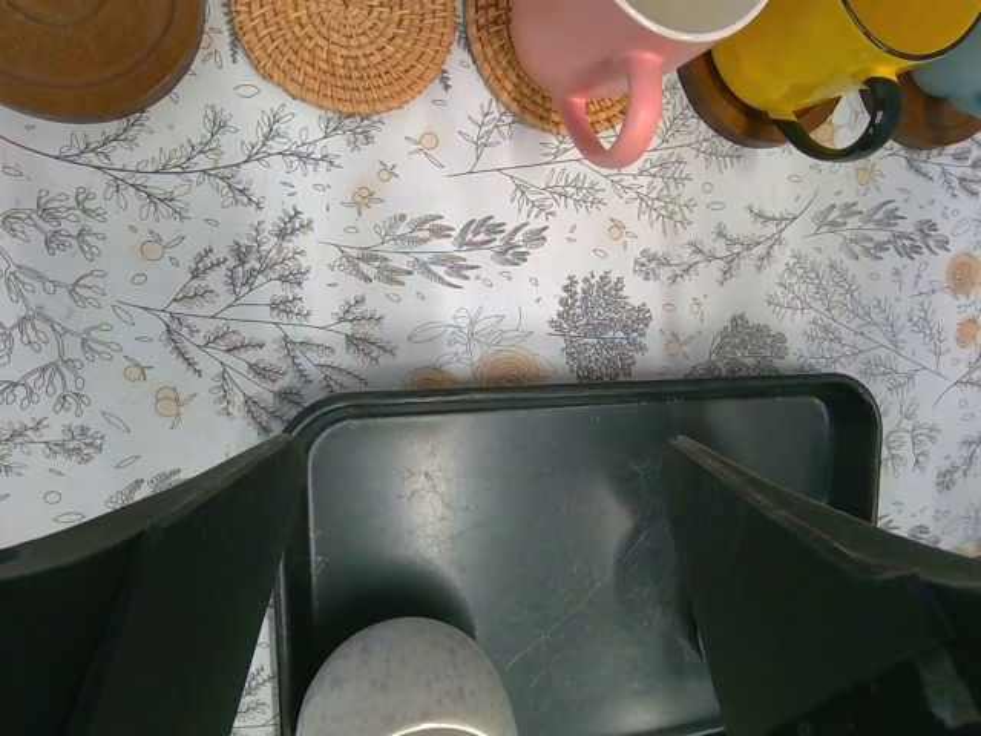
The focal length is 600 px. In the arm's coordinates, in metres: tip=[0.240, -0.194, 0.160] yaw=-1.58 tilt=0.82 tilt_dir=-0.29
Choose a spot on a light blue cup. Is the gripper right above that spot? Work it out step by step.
Light blue cup: at (952, 77)
Where the gripper would land: (403, 391)
Gap right in the image: about 0.301 m
Gap up in the image: about 0.167 m
Image right, in the arm's axes = (cos(yaw), sin(yaw)) = (cos(-1.58), sin(-1.58)) = (-0.009, -1.000)
Image up, in the arm's axes = (-sin(yaw), cos(yaw)) = (1.000, -0.009)
Move = gap right * image right + gap up * image up = 0.301 * (-0.009, -1.000) + 0.167 * (1.000, -0.009) = (0.164, -0.303) m
Target = tip + move = (0.240, -0.194) + (0.164, -0.303) = (0.404, -0.497) m
Length of the move = sqrt(0.164^2 + (-0.303)^2) = 0.345 m
Lined up (within 0.02 m)? 0.345 >= 0.02, so no
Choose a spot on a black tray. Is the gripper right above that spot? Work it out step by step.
Black tray: at (498, 514)
Where the gripper would land: (403, 391)
Gap right in the image: about 0.054 m
Gap up in the image: about -0.070 m
Image right, in the arm's axes = (cos(yaw), sin(yaw)) = (cos(-1.58), sin(-1.58)) = (-0.009, -1.000)
Image up, in the arm's axes = (-sin(yaw), cos(yaw)) = (1.000, -0.009)
Move = gap right * image right + gap up * image up = 0.054 * (-0.009, -1.000) + (-0.070) * (1.000, -0.009) = (-0.070, -0.053) m
Target = tip + move = (0.240, -0.194) + (-0.070, -0.053) = (0.170, -0.247) m
Length of the move = sqrt((-0.070)^2 + (-0.053)^2) = 0.088 m
Lined up (within 0.02 m)? 0.088 >= 0.02, so no
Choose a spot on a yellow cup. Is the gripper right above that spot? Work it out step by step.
Yellow cup: at (805, 52)
Where the gripper would land: (403, 391)
Gap right in the image: about 0.172 m
Gap up in the image: about 0.152 m
Image right, in the arm's axes = (cos(yaw), sin(yaw)) = (cos(-1.58), sin(-1.58)) = (-0.009, -1.000)
Image up, in the arm's axes = (-sin(yaw), cos(yaw)) = (1.000, -0.009)
Move = gap right * image right + gap up * image up = 0.172 * (-0.009, -1.000) + 0.152 * (1.000, -0.009) = (0.150, -0.173) m
Target = tip + move = (0.240, -0.194) + (0.150, -0.173) = (0.390, -0.367) m
Length of the move = sqrt(0.150^2 + (-0.173)^2) = 0.229 m
Lined up (within 0.02 m)? 0.229 >= 0.02, so no
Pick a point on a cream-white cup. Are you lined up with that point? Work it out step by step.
Cream-white cup: at (410, 675)
Where the gripper would land: (403, 391)
Gap right in the image: about -0.004 m
Gap up in the image: about -0.111 m
Image right, in the arm's axes = (cos(yaw), sin(yaw)) = (cos(-1.58), sin(-1.58)) = (-0.009, -1.000)
Image up, in the arm's axes = (-sin(yaw), cos(yaw)) = (1.000, -0.009)
Move = gap right * image right + gap up * image up = -0.004 * (-0.009, -1.000) + (-0.111) * (1.000, -0.009) = (-0.111, 0.005) m
Target = tip + move = (0.240, -0.194) + (-0.111, 0.005) = (0.129, -0.189) m
Length of the move = sqrt((-0.111)^2 + 0.005^2) = 0.111 m
Lined up (within 0.02 m)? 0.111 >= 0.02, so no
